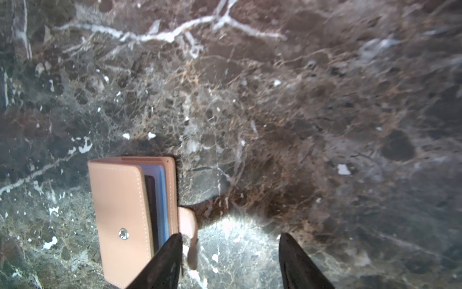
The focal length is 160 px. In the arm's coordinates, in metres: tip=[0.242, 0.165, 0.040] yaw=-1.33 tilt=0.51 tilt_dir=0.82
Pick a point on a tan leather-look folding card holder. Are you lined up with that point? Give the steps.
Tan leather-look folding card holder: at (132, 208)
Going straight down, the gripper lands at: (241, 216)
Offset right in the picture ≈ -0.076 m
Offset up in the picture ≈ 0.008 m
Picture right, in the arm's axes = (cos(yaw), sin(yaw)) = (cos(-1.33), sin(-1.33)) = (0.238, -0.971)
Picture up, in the arm's axes = (-sin(yaw), cos(yaw)) = (0.971, 0.238)
Move = offset right × picture right + offset up × picture up = -0.076 × (0.238, -0.971) + 0.008 × (0.971, 0.238) = (-0.010, 0.076) m
Goal = tip + move = (0.242, 0.165) + (-0.010, 0.076) = (0.232, 0.241) m
Distance to move = √((-0.010)² + 0.076²) = 0.077 m
Lined up (within 0.02 m)? 0.077 ≥ 0.02, so no
